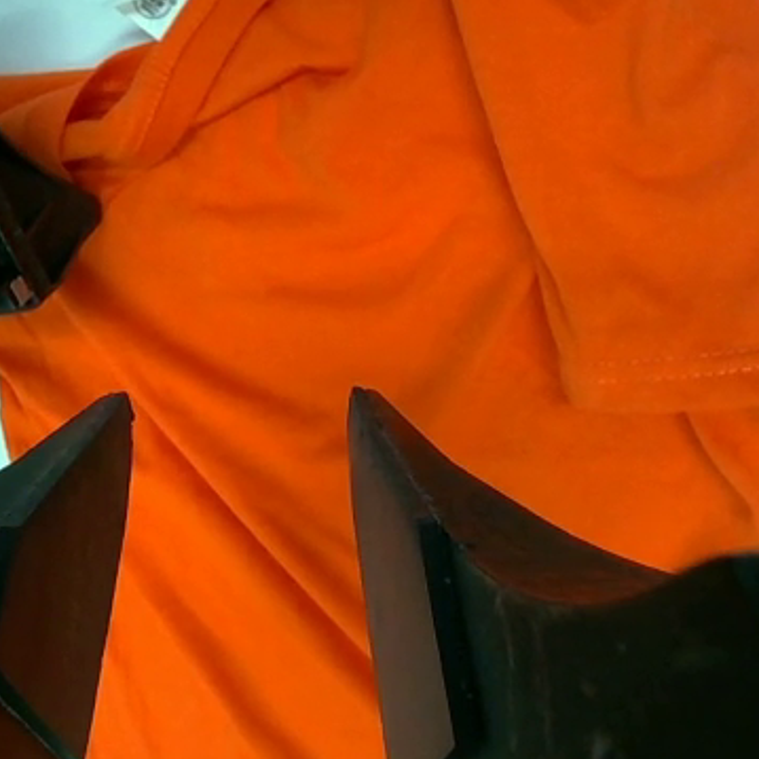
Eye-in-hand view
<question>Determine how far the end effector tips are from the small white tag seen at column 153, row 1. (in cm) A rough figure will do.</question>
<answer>About 24 cm straight-line.</answer>
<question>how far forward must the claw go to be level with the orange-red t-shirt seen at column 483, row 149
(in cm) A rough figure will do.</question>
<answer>16 cm.</answer>
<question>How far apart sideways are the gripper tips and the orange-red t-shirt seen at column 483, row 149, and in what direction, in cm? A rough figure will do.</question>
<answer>Roughly 8 cm right.</answer>
